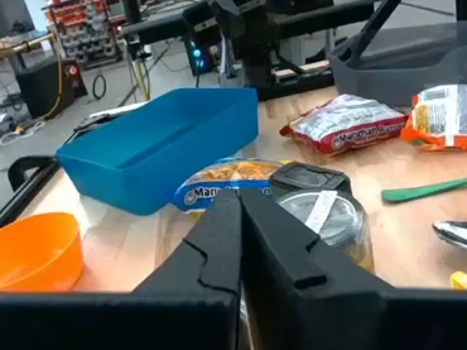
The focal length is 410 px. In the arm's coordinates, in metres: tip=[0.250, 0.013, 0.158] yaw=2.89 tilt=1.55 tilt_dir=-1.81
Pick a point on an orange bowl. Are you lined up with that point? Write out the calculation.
Orange bowl: pixel (24, 259)
Going straight down, the gripper lands: below the picture
Gap right in the picture ≈ -0.251 m
Gap up in the picture ≈ 0.263 m
Picture right, in the arm's axes = (cos(yaw), sin(yaw)) = (cos(2.89), sin(2.89)) = (-0.969, 0.249)
Picture up, in the arm's axes = (-sin(yaw), cos(yaw)) = (-0.249, -0.969)
Move = gap right × picture right + gap up × picture up = -0.251 × (-0.969, 0.249) + 0.263 × (-0.249, -0.969) = (0.178, -0.317) m
Target = tip + move = (0.250, 0.013) + (0.178, -0.317) = (0.428, -0.304) m
Distance to move = √(0.178² + (-0.317)²) = 0.364 m
Lined up (within 0.02 m)? 0.364 ≥ 0.02, so no
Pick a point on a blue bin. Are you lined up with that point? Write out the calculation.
Blue bin: pixel (109, 168)
Going straight down, the gripper lands: below the picture
Gap right in the picture ≈ -0.150 m
Gap up in the picture ≈ 0.325 m
Picture right, in the arm's axes = (cos(yaw), sin(yaw)) = (cos(2.89), sin(2.89)) = (-0.969, 0.249)
Picture up, in the arm's axes = (-sin(yaw), cos(yaw)) = (-0.249, -0.969)
Move = gap right × picture right + gap up × picture up = -0.150 × (-0.969, 0.249) + 0.325 × (-0.249, -0.969) = (0.064, -0.352) m
Target = tip + move = (0.250, 0.013) + (0.064, -0.352) = (0.314, -0.339) m
Distance to move = √(0.064² + (-0.352)²) = 0.358 m
Lined up (within 0.02 m)? 0.358 ≥ 0.02, so no
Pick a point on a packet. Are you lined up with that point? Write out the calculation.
Packet: pixel (465, 114)
Going straight down, the gripper lands: below the picture
Gap right in the picture ≈ 0.241 m
Gap up in the picture ≈ 0.317 m
Picture right, in the arm's axes = (cos(yaw), sin(yaw)) = (cos(2.89), sin(2.89)) = (-0.969, 0.249)
Picture up, in the arm's axes = (-sin(yaw), cos(yaw)) = (-0.249, -0.969)
Move = gap right × picture right + gap up × picture up = 0.241 × (-0.969, 0.249) + 0.317 × (-0.249, -0.969) = (-0.312, -0.247) m
Target = tip + move = (0.250, 0.013) + (-0.312, -0.247) = (-0.062, -0.234) m
Distance to move = √((-0.312)² + (-0.247)²) = 0.398 m
Lined up (within 0.02 m)? 0.398 ≥ 0.02, so no
